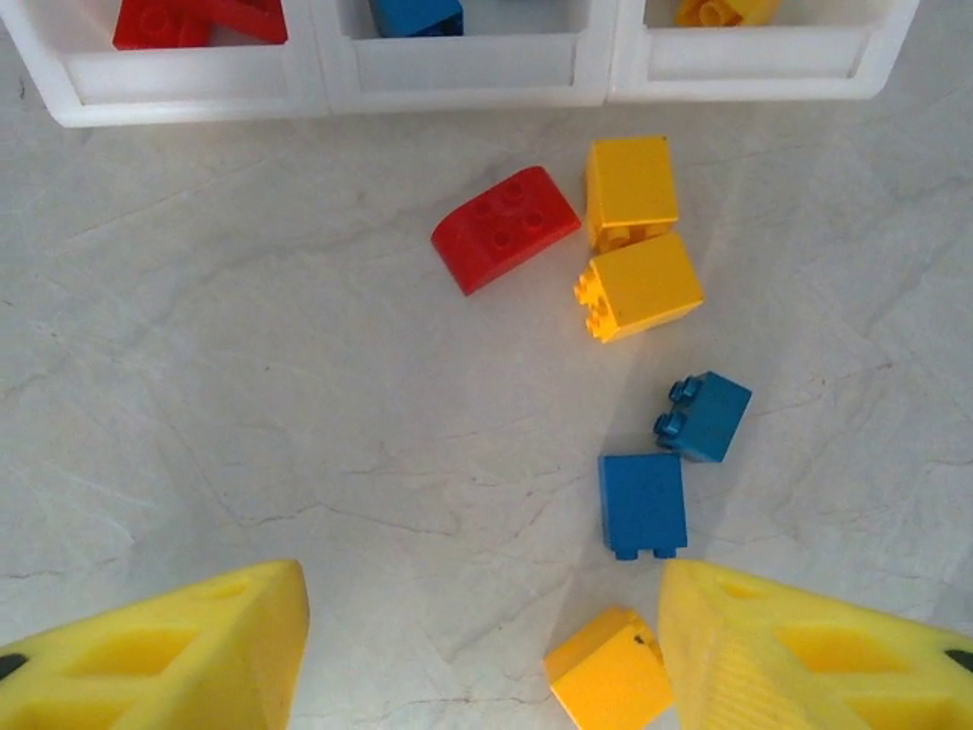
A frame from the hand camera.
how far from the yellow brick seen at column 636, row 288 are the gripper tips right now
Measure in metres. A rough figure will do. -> 0.18 m
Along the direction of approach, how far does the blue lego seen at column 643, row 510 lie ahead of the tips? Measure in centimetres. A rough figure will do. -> 13 cm
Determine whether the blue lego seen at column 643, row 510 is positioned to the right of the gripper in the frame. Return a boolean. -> True
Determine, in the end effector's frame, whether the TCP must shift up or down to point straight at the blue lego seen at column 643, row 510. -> Down
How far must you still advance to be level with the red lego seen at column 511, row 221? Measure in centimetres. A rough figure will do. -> 19 cm
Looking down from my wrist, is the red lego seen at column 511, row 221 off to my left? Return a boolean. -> False
